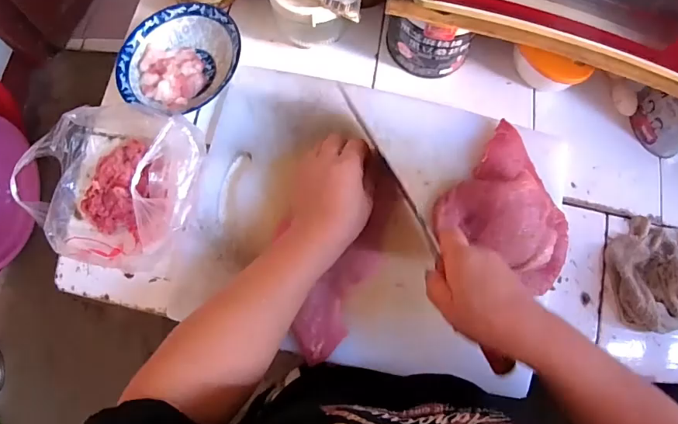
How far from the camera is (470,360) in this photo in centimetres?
45.4

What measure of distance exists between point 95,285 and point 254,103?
279mm

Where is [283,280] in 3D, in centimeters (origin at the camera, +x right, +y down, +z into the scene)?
(-4.8, 5.8, 40.5)

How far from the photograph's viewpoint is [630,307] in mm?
475

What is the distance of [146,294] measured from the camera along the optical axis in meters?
0.494

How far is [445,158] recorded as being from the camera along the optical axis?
0.512m

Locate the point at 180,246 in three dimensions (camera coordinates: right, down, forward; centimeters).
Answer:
(-17.1, 3.6, 49.7)

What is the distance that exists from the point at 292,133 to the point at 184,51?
16.5 cm

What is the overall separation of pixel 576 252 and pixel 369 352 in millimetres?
274

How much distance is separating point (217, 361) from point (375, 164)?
249 mm

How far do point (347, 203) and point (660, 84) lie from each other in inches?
13.80

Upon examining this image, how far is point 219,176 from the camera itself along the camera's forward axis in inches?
20.01

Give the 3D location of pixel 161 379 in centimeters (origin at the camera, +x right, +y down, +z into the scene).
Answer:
(-13.3, 12.5, 32.5)

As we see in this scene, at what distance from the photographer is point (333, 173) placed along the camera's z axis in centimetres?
43.3

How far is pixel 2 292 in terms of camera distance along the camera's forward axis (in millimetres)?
1395

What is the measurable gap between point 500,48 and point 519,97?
0.070 m

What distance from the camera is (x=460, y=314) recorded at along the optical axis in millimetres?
352

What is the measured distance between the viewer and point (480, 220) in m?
0.470
